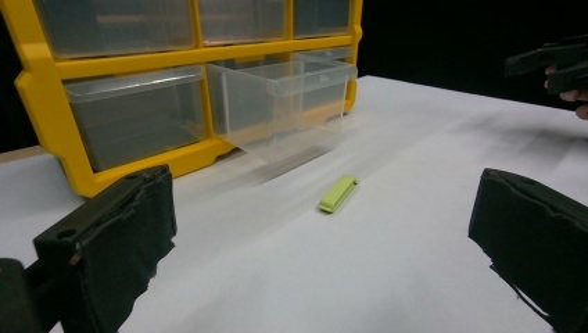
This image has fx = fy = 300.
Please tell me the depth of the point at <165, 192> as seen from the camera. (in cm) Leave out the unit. 8.7
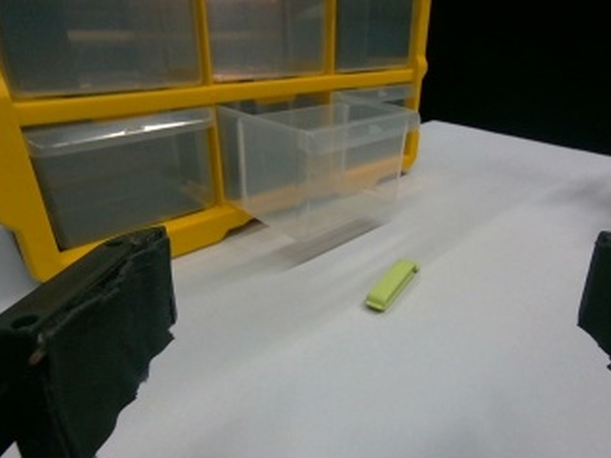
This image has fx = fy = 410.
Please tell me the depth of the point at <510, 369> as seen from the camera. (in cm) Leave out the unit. 21.2
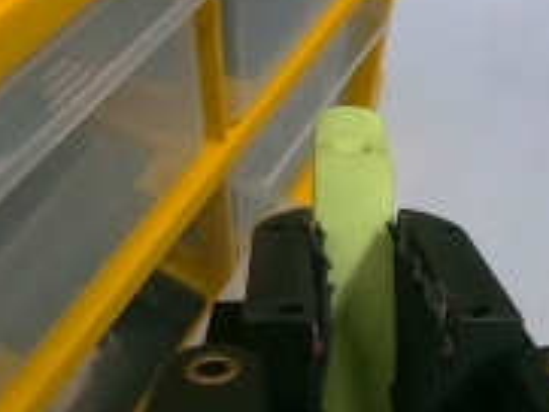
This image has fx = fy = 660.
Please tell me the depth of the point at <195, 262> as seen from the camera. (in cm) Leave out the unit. 28.7
